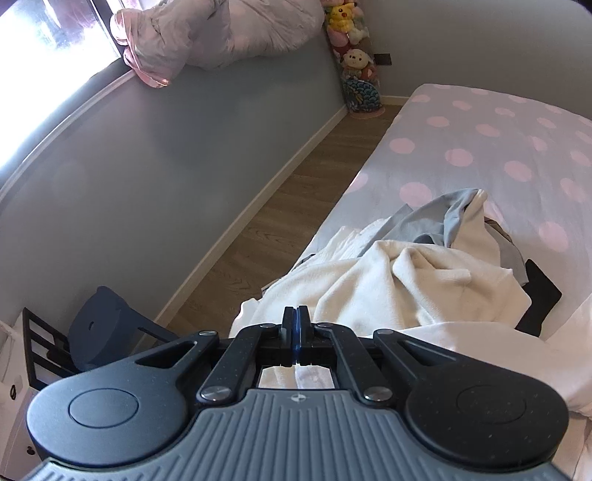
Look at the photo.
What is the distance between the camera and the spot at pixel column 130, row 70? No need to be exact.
71 cm
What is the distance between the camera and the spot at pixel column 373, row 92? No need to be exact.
159 cm
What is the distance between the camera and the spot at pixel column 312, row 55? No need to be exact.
134 cm
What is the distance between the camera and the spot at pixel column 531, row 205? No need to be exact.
39 cm
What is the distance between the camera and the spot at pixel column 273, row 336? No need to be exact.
11 cm
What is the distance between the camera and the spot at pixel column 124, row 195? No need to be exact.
85 cm
